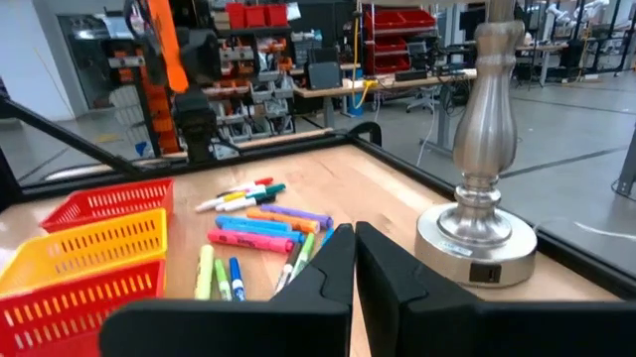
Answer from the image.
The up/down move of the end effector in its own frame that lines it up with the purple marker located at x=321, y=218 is 15.6 cm down.
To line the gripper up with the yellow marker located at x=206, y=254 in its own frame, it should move 15.0 cm to the left and 16.6 cm down.
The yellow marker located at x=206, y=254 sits 32.5 cm from the gripper's fingertips.
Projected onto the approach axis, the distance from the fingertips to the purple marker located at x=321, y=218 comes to 31.2 cm.
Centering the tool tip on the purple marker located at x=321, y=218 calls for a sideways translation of 1.0 cm to the left.
